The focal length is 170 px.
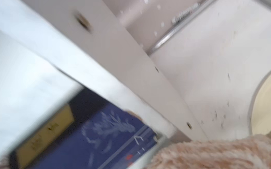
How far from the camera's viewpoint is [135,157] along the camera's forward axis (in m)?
0.165

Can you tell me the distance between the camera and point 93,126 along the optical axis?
0.669ft

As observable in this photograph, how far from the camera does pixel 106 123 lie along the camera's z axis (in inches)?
7.68

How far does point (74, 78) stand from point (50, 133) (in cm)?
18.0

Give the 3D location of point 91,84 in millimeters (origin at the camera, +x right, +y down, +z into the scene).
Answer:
(-21, 0, 97)

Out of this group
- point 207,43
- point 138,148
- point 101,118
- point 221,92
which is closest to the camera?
point 138,148

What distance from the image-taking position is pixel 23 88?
12.9 centimetres

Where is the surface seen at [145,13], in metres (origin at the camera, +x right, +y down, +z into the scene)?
(0.032, -0.169, 0.486)

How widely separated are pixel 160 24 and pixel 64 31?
17.84 inches

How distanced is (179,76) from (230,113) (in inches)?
5.67

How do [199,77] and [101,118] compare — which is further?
[199,77]

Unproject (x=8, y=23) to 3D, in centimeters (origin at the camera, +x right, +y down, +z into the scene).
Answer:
(-4.5, -2.0, 8.1)

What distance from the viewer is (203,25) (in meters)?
0.414

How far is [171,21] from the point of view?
1.671ft

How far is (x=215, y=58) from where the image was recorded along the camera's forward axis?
1.136ft

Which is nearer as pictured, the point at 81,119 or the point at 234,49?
the point at 81,119

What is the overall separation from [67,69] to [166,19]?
458 millimetres

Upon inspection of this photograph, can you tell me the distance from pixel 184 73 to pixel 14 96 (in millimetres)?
306

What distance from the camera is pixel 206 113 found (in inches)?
11.55

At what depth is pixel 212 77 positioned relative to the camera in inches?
12.86

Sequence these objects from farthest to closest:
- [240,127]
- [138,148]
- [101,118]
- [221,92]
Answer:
1. [221,92]
2. [240,127]
3. [101,118]
4. [138,148]

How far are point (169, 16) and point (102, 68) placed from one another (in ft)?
1.489

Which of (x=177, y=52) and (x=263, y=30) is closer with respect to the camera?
(x=263, y=30)
